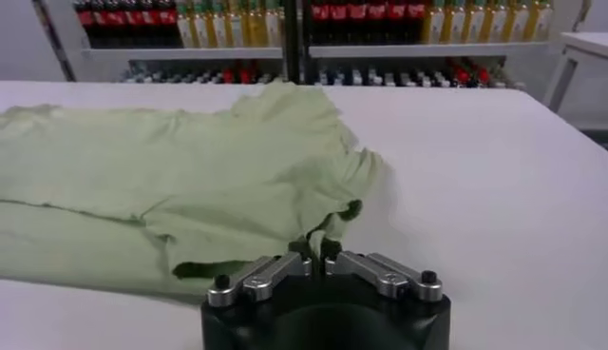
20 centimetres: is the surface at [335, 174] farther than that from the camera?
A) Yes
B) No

A)

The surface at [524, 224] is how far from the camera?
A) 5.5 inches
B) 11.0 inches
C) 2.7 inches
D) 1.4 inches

B)

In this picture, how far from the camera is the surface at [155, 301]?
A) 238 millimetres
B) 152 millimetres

A)

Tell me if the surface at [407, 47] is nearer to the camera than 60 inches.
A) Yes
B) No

A)

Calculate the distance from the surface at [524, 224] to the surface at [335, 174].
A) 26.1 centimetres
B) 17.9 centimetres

B)

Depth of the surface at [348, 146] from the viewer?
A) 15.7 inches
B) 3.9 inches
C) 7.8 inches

A)

